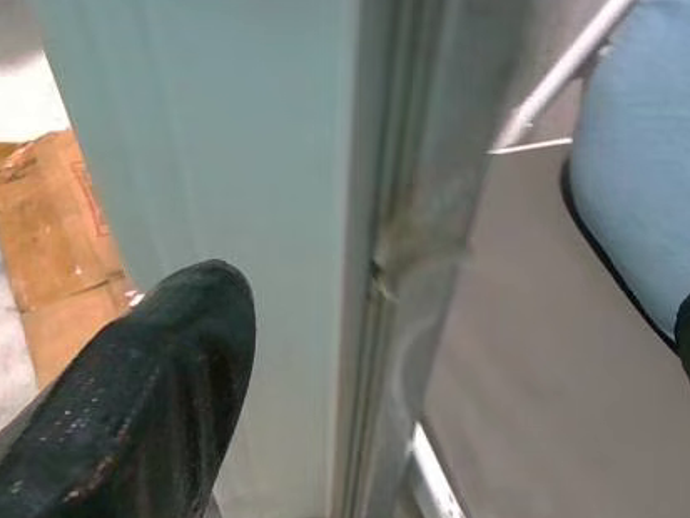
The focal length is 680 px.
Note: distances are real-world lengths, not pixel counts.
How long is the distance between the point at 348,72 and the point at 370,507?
0.352m

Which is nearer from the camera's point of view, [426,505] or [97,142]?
[97,142]

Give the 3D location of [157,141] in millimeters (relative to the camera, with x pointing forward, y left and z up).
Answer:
(223, 59, 38)

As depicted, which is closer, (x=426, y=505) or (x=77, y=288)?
(x=426, y=505)

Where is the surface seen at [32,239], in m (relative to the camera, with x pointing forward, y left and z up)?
(1.078, 0.469, 0.029)

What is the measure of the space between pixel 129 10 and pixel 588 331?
430 mm

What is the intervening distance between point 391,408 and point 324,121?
189mm

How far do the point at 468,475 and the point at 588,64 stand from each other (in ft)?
1.306

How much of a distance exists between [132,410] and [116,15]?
0.485ft

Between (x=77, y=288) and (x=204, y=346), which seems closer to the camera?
(x=204, y=346)

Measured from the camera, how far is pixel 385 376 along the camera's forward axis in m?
0.317

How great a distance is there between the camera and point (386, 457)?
0.407m

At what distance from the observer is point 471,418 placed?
46.4cm

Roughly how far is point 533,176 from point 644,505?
0.313 meters

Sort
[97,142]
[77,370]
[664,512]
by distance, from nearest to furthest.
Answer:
[77,370], [97,142], [664,512]

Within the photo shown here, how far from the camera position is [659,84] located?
48.2cm

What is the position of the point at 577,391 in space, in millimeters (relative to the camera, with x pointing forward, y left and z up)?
(480, -168, -96)

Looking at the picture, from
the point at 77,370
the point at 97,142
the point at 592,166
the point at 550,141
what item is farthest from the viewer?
the point at 550,141

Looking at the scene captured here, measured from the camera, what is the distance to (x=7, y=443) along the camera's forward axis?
0.211ft

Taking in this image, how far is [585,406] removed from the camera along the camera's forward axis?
47.2cm

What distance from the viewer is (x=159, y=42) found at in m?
0.192

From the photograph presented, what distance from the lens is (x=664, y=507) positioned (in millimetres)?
425

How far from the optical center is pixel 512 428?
0.460m
